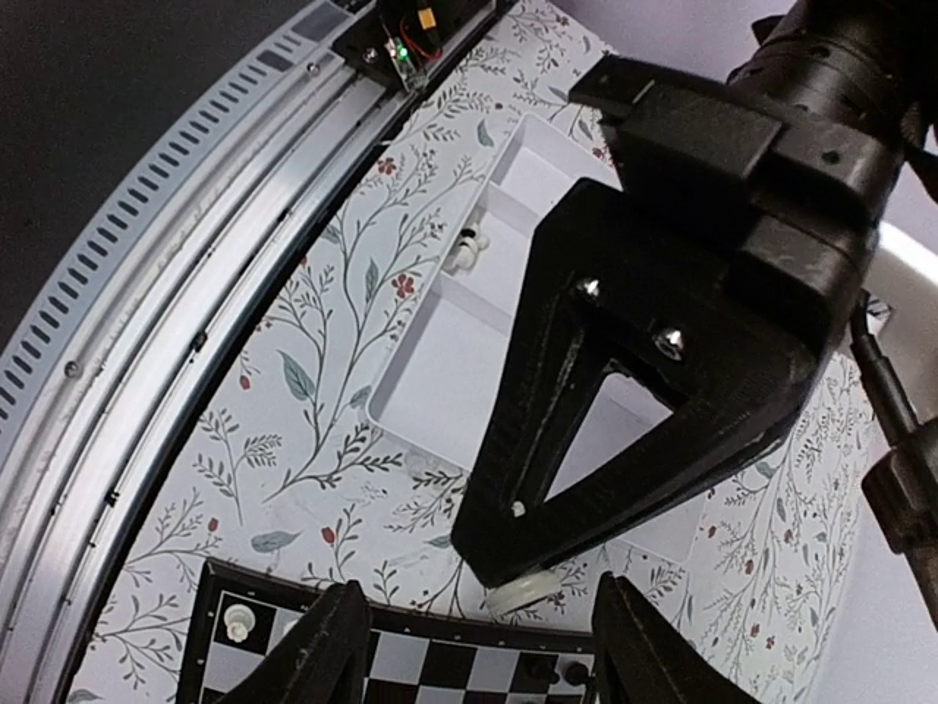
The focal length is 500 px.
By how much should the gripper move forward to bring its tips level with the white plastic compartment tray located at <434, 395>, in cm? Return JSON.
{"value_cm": 21}
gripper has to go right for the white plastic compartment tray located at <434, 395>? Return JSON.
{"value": false}
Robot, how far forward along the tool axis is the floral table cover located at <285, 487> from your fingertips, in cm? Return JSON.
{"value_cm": 15}
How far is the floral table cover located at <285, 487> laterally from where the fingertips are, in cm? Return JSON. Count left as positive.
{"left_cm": 11}
